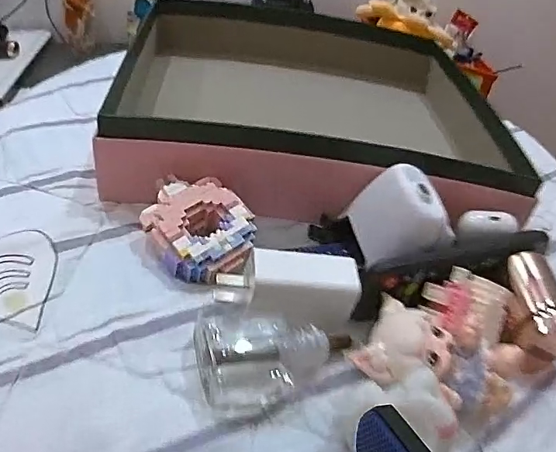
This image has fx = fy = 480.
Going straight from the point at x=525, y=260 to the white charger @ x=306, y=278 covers 0.141 meters.
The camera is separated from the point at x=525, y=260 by 0.255 meters.
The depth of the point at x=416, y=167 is 0.275 meters.
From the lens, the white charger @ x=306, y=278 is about 0.215 meters away.
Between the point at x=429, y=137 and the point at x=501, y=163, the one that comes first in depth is the point at x=501, y=163.
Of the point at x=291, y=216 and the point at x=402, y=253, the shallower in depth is the point at x=402, y=253.
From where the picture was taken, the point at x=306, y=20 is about 0.438 meters away.
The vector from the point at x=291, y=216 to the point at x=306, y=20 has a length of 0.243 meters.
